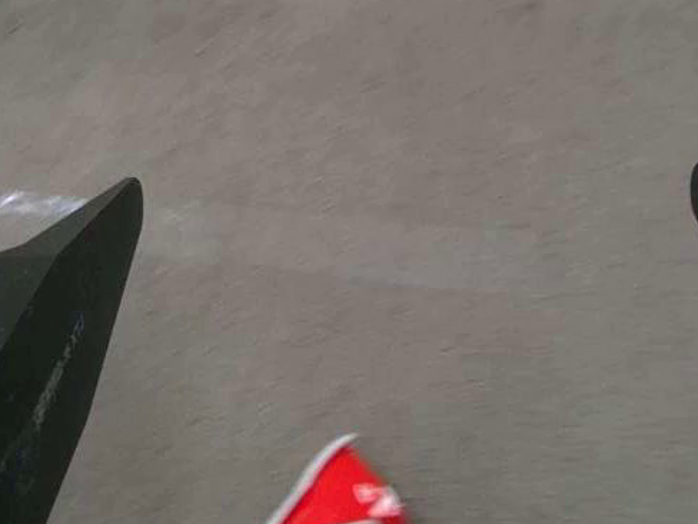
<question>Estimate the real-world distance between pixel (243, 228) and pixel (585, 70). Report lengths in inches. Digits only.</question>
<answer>13.2</answer>
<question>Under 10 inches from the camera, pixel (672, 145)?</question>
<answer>no</answer>
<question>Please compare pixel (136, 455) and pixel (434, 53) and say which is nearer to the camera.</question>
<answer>pixel (136, 455)</answer>
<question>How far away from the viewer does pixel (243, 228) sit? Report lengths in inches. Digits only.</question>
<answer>23.3</answer>
